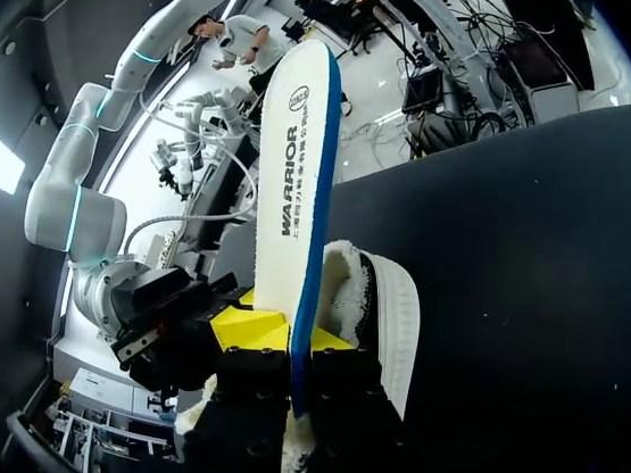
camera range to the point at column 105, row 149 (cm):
292.8
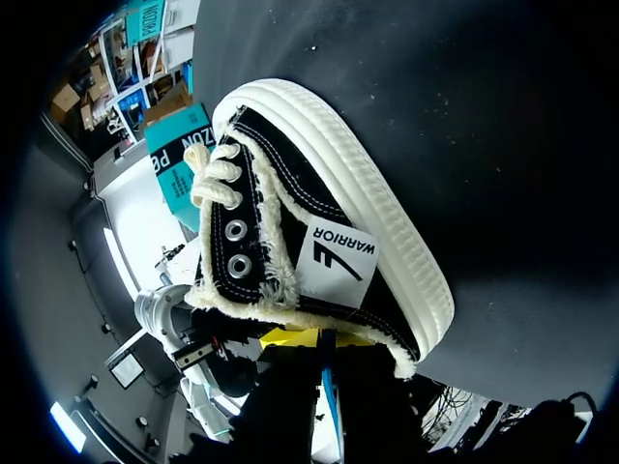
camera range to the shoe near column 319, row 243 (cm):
9.5
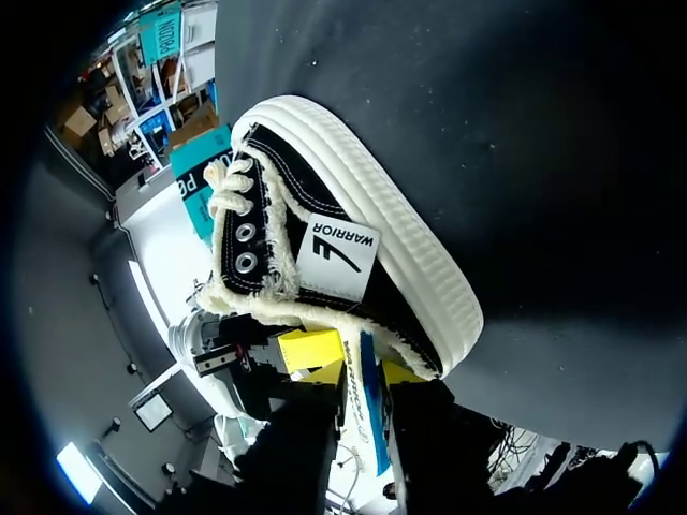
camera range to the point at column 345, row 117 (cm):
11.3
